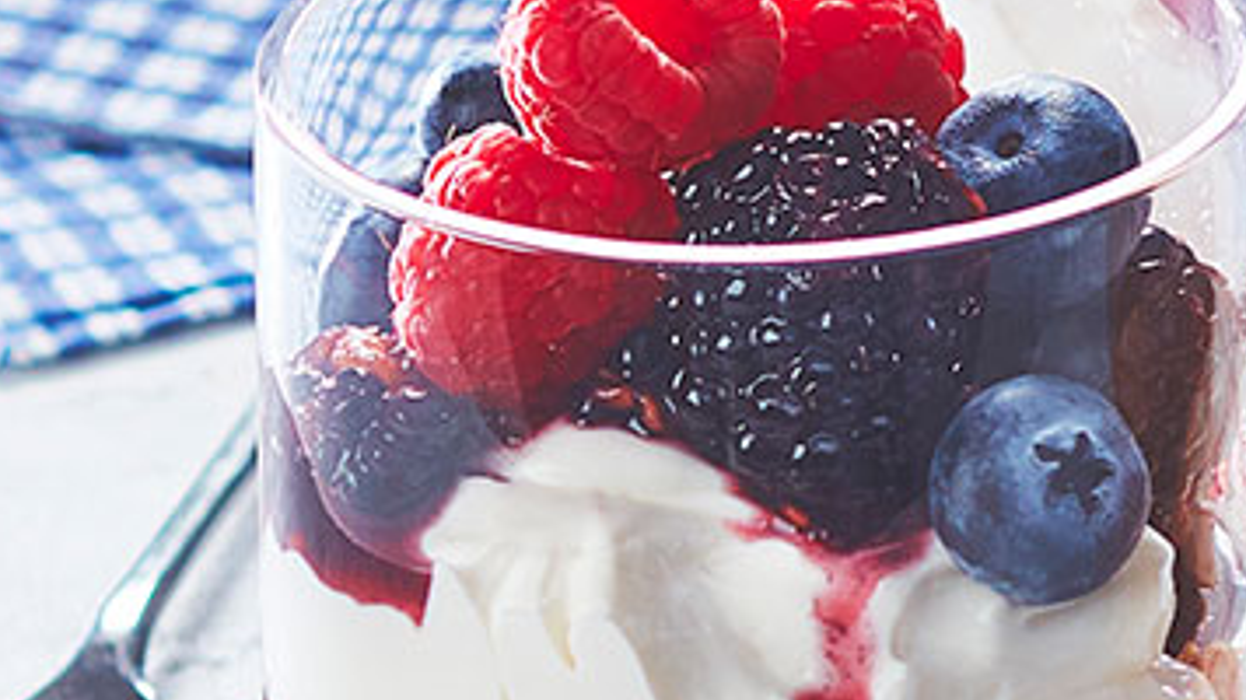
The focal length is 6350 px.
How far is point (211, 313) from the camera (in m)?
0.701
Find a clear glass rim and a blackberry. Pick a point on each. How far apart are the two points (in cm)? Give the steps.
Clear glass rim: pixel (764, 257), depth ≈ 47.1 cm
Blackberry: pixel (817, 330), depth ≈ 47.3 cm
Gap across the image ≈ 0.7 cm
Depth gap = 47.3 - 47.1 = 0.2 cm
Total distance = √(gap across the image² + depth gap²) = √(0.7² + 0.2²) = 0.7 cm
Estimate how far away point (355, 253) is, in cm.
48.8
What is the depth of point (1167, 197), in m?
0.489
